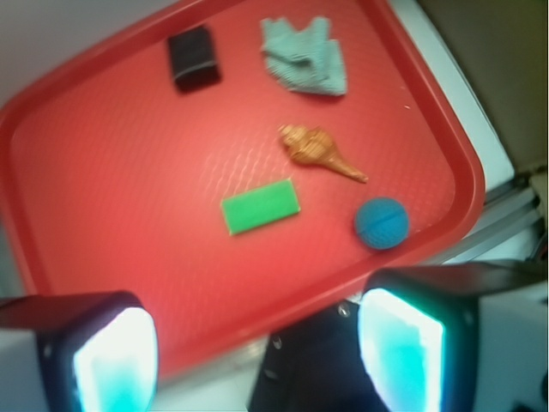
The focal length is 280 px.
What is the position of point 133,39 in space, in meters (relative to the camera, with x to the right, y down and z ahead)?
(-0.123, -0.165, 0.261)

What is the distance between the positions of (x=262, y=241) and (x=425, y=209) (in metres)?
0.146

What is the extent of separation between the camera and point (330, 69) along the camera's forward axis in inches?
9.45

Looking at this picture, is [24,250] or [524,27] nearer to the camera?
[524,27]

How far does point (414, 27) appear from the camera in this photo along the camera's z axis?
0.258 metres

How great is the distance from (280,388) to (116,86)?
0.308 meters

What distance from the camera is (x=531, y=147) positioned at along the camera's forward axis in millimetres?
225

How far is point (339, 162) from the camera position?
240 mm

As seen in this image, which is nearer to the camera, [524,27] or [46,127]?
[524,27]

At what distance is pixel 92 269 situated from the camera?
25.4cm

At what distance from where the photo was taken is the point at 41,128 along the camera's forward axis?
0.268 m

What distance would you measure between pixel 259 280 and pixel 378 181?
13.5 centimetres

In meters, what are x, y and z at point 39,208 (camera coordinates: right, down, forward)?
(-0.215, -0.002, 0.262)

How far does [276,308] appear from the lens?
23.7 cm

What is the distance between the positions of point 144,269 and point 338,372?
0.589 ft

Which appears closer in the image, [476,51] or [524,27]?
[524,27]

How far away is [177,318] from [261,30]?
0.909 feet

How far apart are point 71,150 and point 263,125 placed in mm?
187

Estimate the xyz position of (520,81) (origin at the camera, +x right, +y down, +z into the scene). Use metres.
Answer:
(0.215, -0.107, 0.208)

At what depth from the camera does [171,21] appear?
0.262 m

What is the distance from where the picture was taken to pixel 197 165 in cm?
25.6
